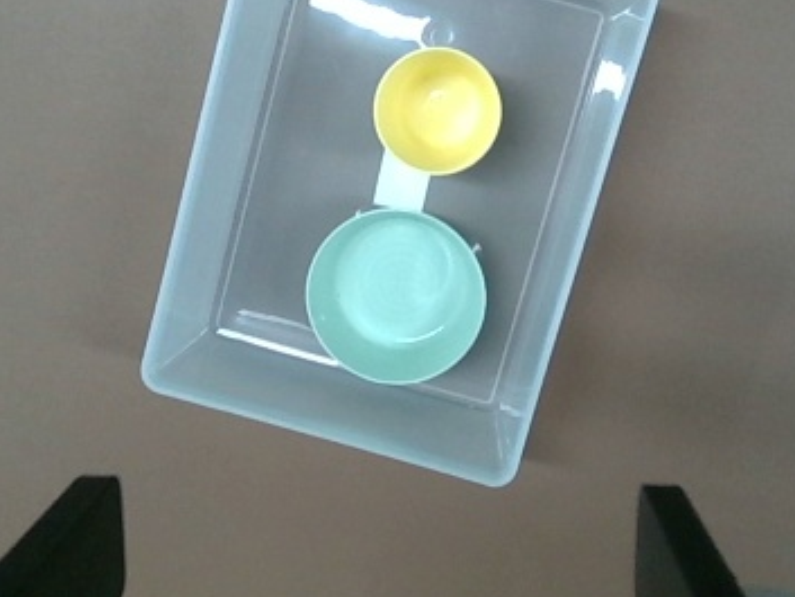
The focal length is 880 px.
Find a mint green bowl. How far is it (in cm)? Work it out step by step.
Position in the image: (397, 282)
Edge pixels: (307, 297), (485, 297)
Size in pixels = 485 - 307 = 178 px
Physical size: about 12.2 cm
Depth = focal length * physical size / size in pixels = 880 * 12.2 / 178 = 60.3 cm
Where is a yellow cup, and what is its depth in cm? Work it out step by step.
Position in the image: (438, 102)
Edge pixels: (374, 111), (501, 111)
Size in pixels = 501 - 374 = 127 px
Physical size: about 7.8 cm
Depth = focal length * physical size / size in pixels = 880 * 7.8 / 127 = 54.0 cm
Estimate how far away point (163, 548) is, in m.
0.66
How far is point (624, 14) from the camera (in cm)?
55.8
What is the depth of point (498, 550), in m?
0.65
